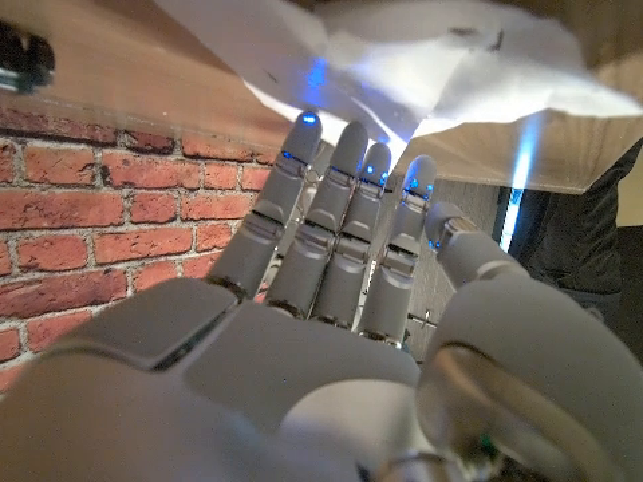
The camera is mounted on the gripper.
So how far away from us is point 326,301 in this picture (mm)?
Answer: 108 mm
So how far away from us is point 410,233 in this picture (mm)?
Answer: 124 mm
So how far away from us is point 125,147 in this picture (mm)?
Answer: 633 mm
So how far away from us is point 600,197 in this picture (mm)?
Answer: 978 mm
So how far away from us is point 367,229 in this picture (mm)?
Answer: 122 mm
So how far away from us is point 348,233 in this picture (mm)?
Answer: 120 mm
